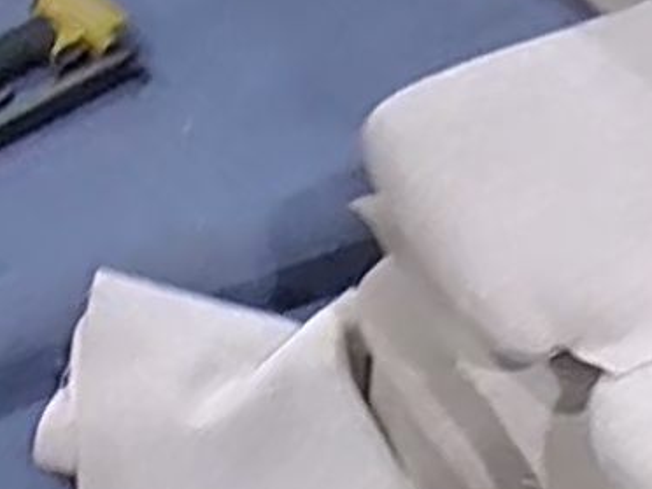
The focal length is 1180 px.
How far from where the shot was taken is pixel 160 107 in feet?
3.227

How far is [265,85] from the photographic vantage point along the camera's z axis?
999 millimetres

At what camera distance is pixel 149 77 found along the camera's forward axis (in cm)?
99.8

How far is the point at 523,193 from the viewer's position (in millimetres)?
661

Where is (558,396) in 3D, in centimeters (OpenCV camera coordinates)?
(12.2, 8.2, 63.8)

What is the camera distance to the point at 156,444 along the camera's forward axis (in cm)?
75.5

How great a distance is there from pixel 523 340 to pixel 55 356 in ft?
1.132

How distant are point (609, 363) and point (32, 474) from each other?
0.394 m

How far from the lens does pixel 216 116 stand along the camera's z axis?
987mm

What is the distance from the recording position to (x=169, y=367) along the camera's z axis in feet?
2.504

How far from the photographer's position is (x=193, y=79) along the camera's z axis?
0.993m

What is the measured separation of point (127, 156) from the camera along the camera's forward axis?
96.1 cm

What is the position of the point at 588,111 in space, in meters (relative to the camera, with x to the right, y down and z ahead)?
(0.146, -0.074, 0.695)

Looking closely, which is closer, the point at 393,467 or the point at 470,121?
the point at 470,121

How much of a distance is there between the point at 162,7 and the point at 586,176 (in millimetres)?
485

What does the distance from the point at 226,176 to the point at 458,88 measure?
0.324m

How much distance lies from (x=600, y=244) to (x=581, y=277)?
2.4 cm

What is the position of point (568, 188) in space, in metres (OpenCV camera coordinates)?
(0.130, -0.029, 0.664)

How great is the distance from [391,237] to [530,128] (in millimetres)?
97
